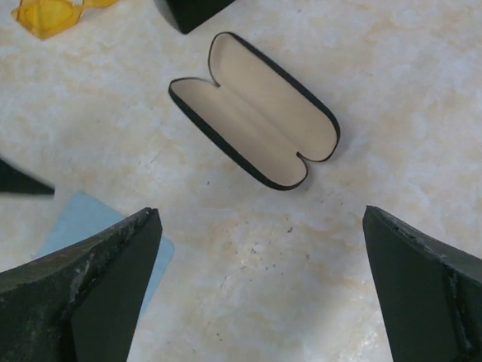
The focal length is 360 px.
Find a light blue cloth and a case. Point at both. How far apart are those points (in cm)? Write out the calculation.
Light blue cloth: at (87, 216), depth ~ 37.2 cm
Case: at (254, 110), depth ~ 36.4 cm
Difference across the image ~ 20.8 cm
Depth difference = 37.2 - 36.4 = 0.8 cm
Total distance = sqrt(difference across the image**2 + depth difference**2) = sqrt(20.8**2 + 0.8**2) = 20.8 cm
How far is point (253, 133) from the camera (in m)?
0.361
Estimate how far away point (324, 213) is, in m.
0.337
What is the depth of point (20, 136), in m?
0.408
